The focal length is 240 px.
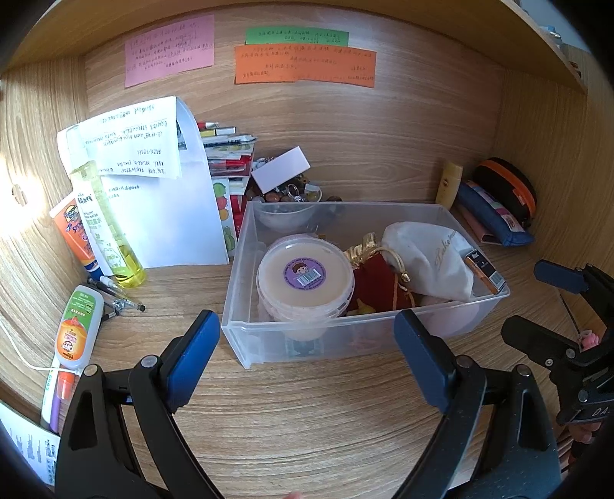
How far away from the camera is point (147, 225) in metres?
0.239

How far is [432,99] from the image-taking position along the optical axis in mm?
308

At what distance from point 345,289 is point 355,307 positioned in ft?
0.245

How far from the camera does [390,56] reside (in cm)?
25.8

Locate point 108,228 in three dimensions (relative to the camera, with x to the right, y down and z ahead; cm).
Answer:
(-22.2, -2.3, 19.4)

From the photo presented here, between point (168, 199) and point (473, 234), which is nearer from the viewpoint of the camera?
point (168, 199)

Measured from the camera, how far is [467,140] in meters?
0.362

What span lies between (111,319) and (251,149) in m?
0.269

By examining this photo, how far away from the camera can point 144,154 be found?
15.3cm

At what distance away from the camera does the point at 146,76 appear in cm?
21.2

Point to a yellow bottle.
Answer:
(103,215)

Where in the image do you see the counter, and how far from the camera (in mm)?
(307,423), 153 mm

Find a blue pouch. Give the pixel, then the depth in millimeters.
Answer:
(494,215), 304 millimeters

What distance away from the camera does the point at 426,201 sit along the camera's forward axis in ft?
1.451

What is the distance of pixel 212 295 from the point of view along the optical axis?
253mm

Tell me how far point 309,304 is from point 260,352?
7.0 centimetres

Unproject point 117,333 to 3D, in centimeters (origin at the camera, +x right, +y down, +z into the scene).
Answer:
(-22.0, 9.9, 19.5)

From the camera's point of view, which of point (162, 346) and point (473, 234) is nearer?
point (162, 346)

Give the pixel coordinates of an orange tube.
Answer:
(72, 234)

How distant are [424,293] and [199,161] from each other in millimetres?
238

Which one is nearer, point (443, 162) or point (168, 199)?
point (168, 199)

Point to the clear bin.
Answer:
(246, 269)
